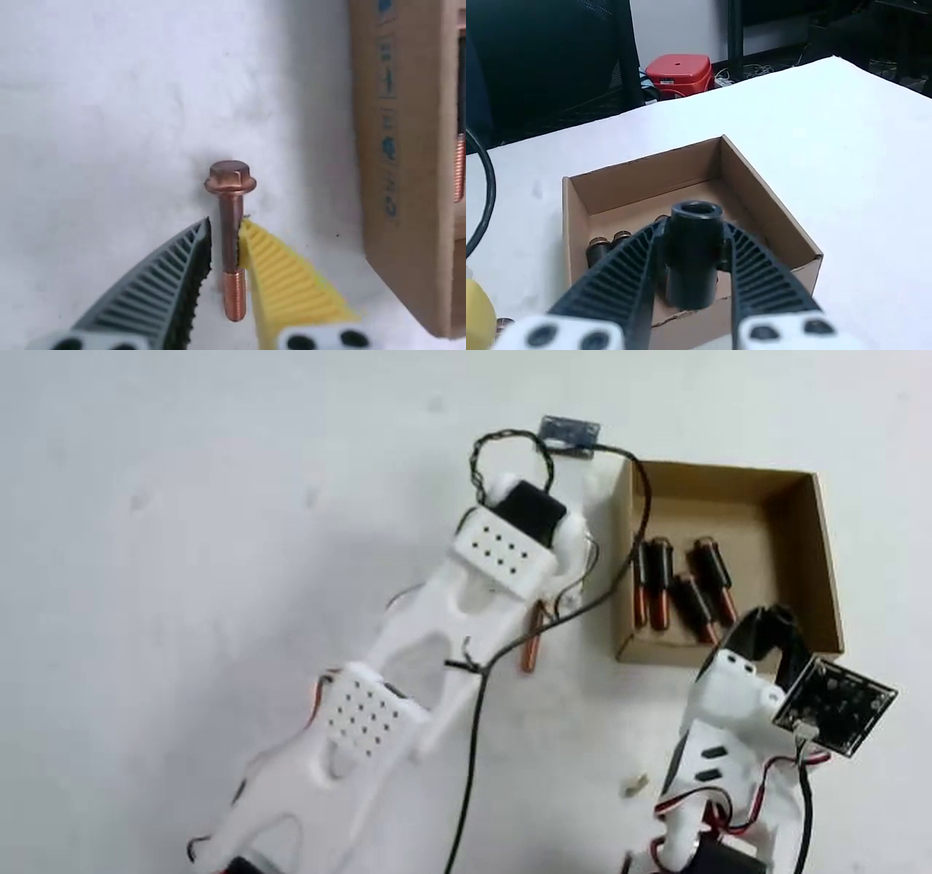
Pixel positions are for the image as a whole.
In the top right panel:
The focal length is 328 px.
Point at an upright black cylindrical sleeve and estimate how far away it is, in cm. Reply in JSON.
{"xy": [693, 263], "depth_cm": 12.2}
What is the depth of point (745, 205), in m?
0.299
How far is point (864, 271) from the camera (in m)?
0.246
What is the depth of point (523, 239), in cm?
29.7
